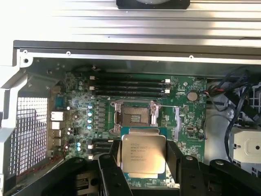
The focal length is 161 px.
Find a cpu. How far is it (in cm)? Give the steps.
Pixel: (143, 154)
Edge pixels: (141, 178), (142, 128)
Size in the image = √((142 − 141)² + (178 − 128)²) = 50 px
True size ≈ 4.3 cm
Distance = focal length × true size / size in the image = 161 × 4.3 / 50 = 13.8 cm
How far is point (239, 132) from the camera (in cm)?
24.7
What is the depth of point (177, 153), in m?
0.12
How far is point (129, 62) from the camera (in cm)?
23.8
